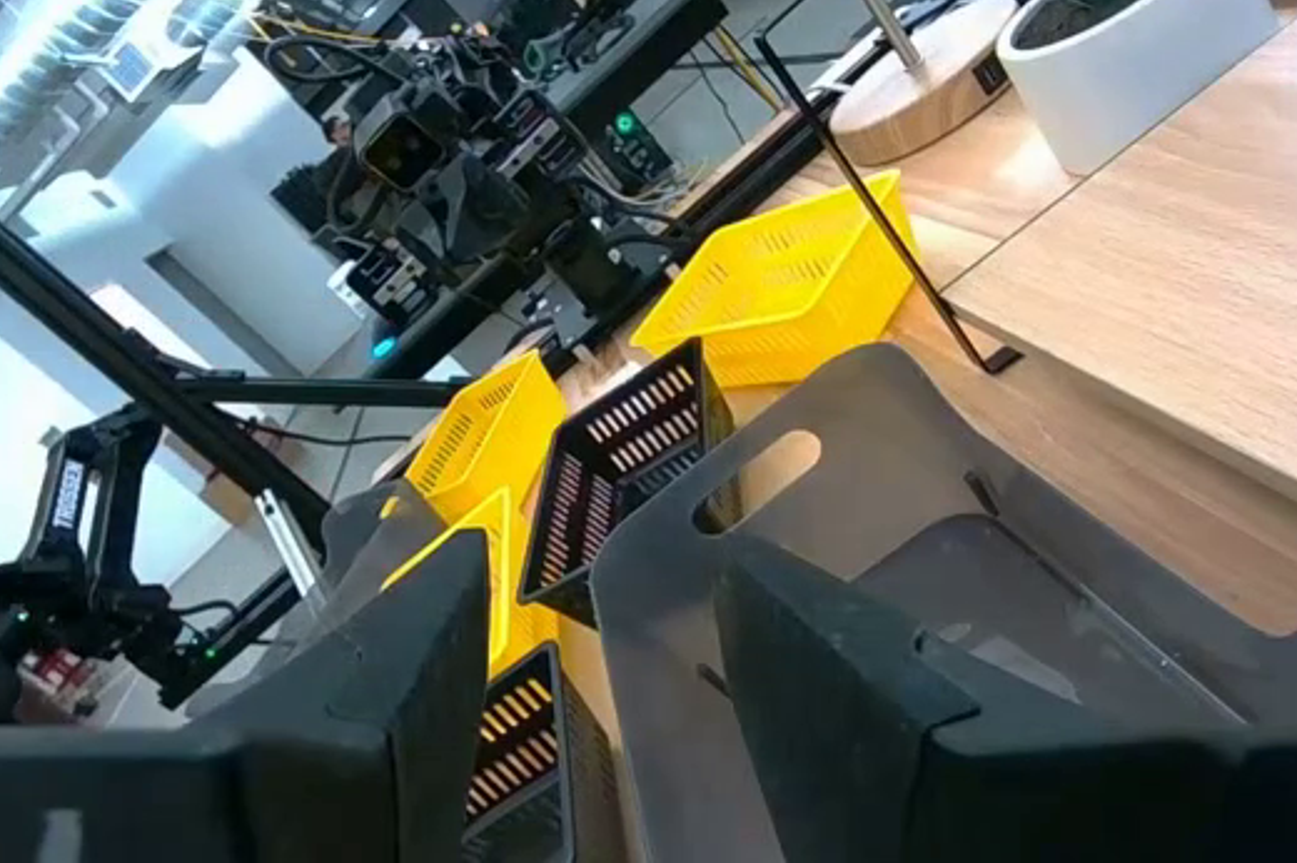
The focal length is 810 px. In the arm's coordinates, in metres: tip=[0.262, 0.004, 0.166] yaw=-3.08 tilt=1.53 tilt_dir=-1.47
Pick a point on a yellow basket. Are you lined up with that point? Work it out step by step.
Yellow basket: at (821, 293)
Going straight down, the gripper lands: below the image
Error right in the image: about 0.069 m
Error up in the image: about 0.298 m
Image right, in the arm's axes = (cos(yaw), sin(yaw)) = (cos(-3.08), sin(-3.08)) = (-0.998, -0.062)
Image up, in the arm's axes = (-sin(yaw), cos(yaw)) = (0.062, -0.998)
Move = error right * image right + error up * image up = 0.069 * (-0.998, -0.062) + 0.298 * (0.062, -0.998) = (-0.050, -0.302) m
Target = tip + move = (0.262, 0.004) + (-0.050, -0.302) = (0.212, -0.298) m
Distance to move = sqrt((-0.050)^2 + (-0.302)^2) = 0.306 m
Lined up (within 0.02 m)? 0.306 >= 0.02, so no
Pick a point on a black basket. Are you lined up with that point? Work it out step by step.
Black basket: at (654, 425)
Going straight down, the gripper lands: below the image
Error right in the image: about -0.049 m
Error up in the image: about 0.364 m
Image right, in the arm's axes = (cos(yaw), sin(yaw)) = (cos(-3.08), sin(-3.08)) = (-0.998, -0.062)
Image up, in the arm's axes = (-sin(yaw), cos(yaw)) = (0.062, -0.998)
Move = error right * image right + error up * image up = -0.049 * (-0.998, -0.062) + 0.364 * (0.062, -0.998) = (0.071, -0.360) m
Target = tip + move = (0.262, 0.004) + (0.071, -0.360) = (0.333, -0.356) m
Distance to move = sqrt(0.071^2 + (-0.360)^2) = 0.367 m
Lined up (within 0.02 m)? 0.367 >= 0.02, so no
